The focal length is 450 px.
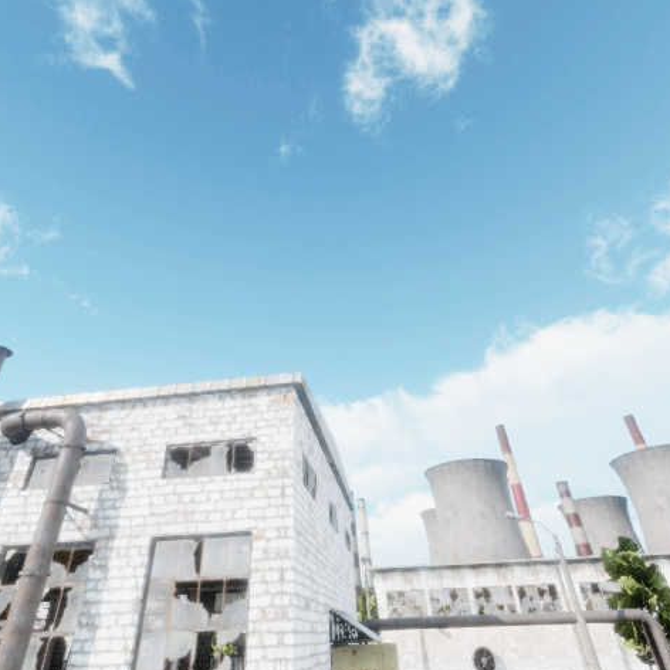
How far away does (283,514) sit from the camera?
502 inches

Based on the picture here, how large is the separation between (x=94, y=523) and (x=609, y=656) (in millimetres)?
48533

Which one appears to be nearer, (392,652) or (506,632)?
(392,652)

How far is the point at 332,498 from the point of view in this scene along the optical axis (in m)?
22.0

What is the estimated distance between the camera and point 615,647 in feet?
144

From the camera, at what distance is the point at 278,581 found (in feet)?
39.3

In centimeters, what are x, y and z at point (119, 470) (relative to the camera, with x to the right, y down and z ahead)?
(-659, 412, 1392)

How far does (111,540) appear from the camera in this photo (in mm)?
12926

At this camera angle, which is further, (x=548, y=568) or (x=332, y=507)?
(x=548, y=568)

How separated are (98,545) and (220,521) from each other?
349cm

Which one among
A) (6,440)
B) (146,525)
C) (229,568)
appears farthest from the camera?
(229,568)

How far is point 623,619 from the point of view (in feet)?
94.1

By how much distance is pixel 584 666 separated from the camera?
39777 millimetres

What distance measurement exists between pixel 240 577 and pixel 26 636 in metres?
5.03

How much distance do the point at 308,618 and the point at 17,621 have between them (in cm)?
724

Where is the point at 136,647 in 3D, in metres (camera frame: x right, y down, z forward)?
(-4.93, 7.68, 11.70)

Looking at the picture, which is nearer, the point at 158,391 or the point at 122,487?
the point at 122,487

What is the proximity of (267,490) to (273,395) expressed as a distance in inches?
112

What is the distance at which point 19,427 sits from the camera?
45.4 ft

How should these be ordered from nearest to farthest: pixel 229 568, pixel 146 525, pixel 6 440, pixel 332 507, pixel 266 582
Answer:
pixel 266 582 < pixel 146 525 < pixel 6 440 < pixel 332 507 < pixel 229 568

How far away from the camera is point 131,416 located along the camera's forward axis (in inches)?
583

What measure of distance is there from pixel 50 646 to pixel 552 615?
29649 millimetres

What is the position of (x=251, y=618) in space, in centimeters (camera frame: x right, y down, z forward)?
(-208, 686, 1164)
